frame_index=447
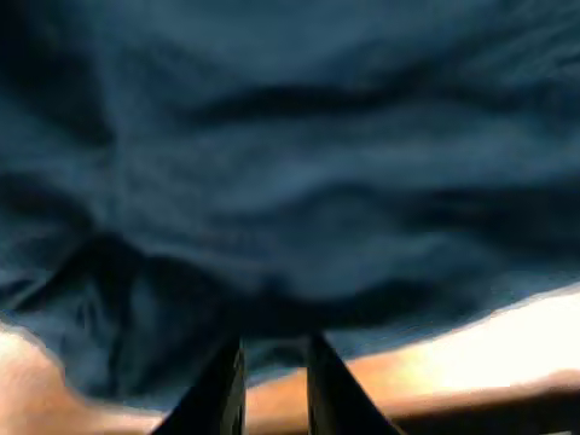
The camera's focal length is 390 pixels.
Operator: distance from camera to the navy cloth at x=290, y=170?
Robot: ~0.122 metres
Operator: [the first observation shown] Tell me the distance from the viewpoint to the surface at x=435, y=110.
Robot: ~0.113 metres
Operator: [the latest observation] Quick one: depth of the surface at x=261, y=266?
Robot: ~0.145 metres
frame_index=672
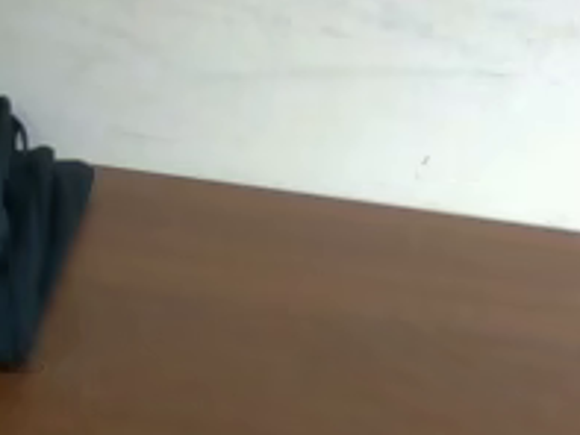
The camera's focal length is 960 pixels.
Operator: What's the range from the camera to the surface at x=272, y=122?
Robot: ~0.624 metres
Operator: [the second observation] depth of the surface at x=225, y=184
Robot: ~0.637 metres
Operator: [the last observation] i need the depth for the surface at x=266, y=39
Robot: ~0.602 metres
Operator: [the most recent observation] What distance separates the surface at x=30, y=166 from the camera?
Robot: ~0.536 metres
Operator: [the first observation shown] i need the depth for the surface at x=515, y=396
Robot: ~0.225 metres
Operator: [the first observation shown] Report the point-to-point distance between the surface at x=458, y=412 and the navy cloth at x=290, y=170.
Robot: ~0.197 metres
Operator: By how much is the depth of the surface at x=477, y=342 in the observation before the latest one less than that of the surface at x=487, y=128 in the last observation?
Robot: 0.446 metres
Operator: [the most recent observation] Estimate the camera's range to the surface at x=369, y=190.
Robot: ~0.649 metres
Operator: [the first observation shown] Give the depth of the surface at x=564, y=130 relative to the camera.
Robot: ~0.119 metres
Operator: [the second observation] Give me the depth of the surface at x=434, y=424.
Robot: ~0.437 metres
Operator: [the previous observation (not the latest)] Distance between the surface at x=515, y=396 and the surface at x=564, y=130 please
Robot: ~0.173 metres
